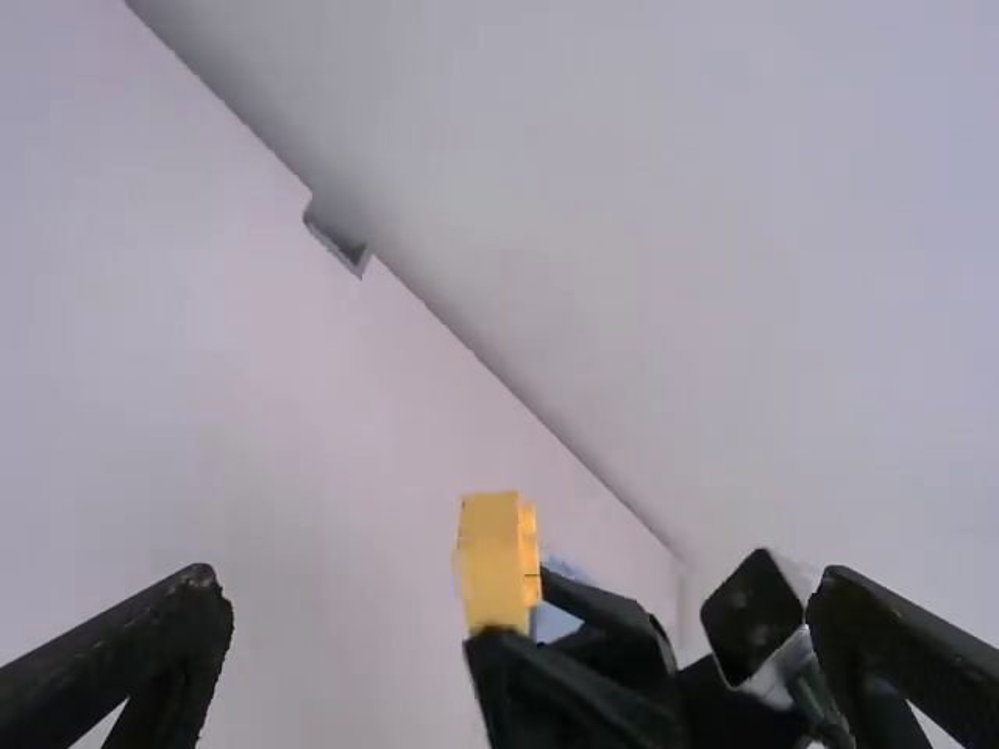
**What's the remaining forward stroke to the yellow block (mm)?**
Ignoring sideways offset, the yellow block is ahead of the fingertips along the gripper's pointing direction by 71 millimetres.

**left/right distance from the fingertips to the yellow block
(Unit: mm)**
In the left-right direction, the yellow block is displaced from the claw by 5 millimetres to the left.

